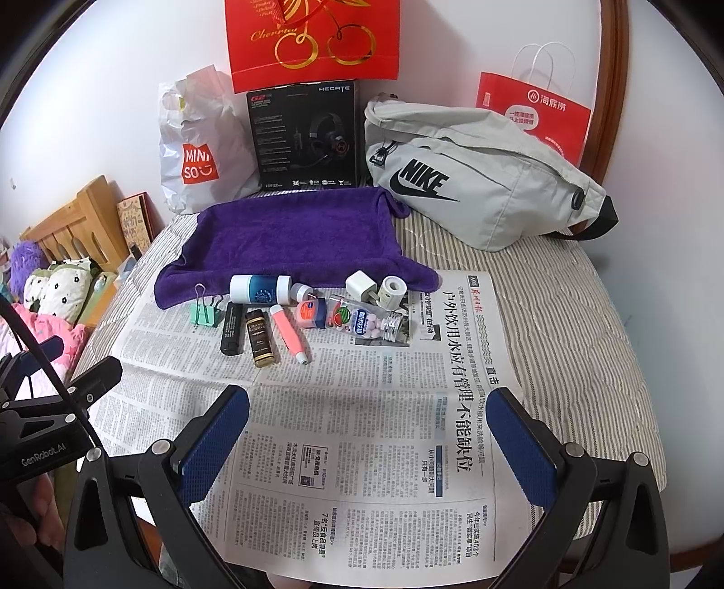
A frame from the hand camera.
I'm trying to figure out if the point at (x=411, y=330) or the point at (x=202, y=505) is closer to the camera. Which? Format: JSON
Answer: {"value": "point at (x=202, y=505)"}
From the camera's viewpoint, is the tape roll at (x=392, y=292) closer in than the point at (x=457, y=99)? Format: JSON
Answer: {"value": true}
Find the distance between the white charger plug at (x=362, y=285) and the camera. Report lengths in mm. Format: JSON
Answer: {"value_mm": 325}
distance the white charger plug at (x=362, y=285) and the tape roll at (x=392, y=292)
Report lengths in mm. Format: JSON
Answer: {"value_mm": 37}
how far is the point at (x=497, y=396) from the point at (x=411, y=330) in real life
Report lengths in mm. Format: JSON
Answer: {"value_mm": 215}
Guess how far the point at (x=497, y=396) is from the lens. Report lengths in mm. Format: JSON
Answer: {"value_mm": 98}
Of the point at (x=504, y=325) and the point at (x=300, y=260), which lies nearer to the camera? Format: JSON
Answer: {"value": "point at (x=504, y=325)"}
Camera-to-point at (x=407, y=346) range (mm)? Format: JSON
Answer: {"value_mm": 300}
